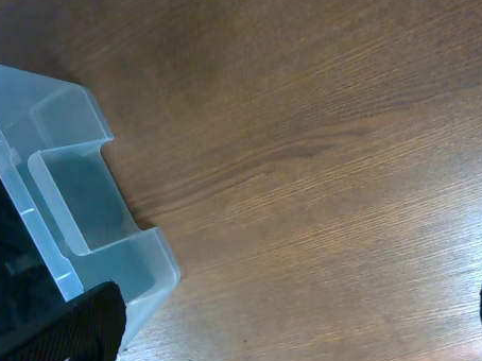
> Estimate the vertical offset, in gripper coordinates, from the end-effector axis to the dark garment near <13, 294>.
down 16.2 cm
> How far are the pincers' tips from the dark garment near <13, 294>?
34.7 cm
